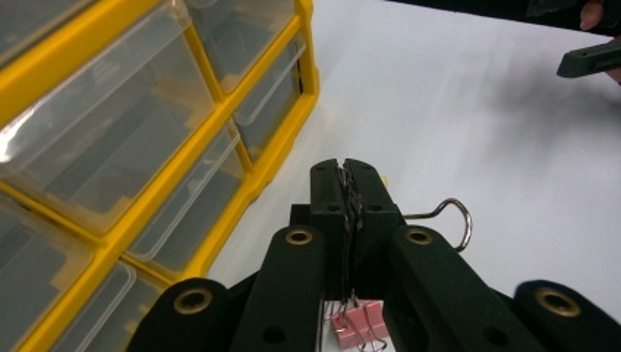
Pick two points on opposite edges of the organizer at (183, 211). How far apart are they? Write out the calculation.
True span ≈ 11.0 cm
Edges: (151, 264), (236, 154)
Apparent span = √((236 - 151)² + (264 - 154)²) = 139 px
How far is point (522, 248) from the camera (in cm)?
27.8
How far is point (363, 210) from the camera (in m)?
0.082
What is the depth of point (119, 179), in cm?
17.8
